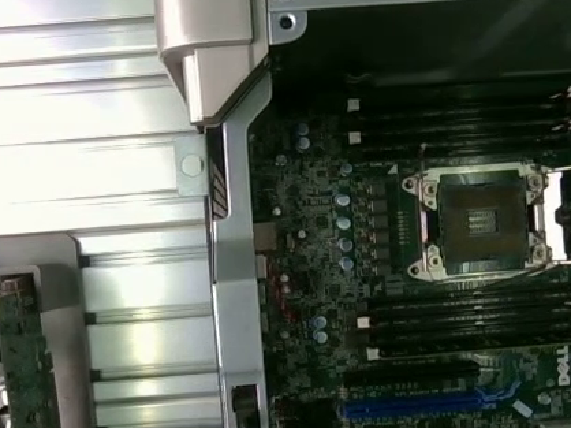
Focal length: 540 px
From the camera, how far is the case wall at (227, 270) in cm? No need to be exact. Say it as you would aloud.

twenty centimetres

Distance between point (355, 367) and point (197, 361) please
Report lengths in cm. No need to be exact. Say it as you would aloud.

eleven centimetres

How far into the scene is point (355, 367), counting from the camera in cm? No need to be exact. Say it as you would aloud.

thirty-five centimetres

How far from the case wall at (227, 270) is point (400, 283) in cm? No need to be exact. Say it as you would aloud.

eighteen centimetres

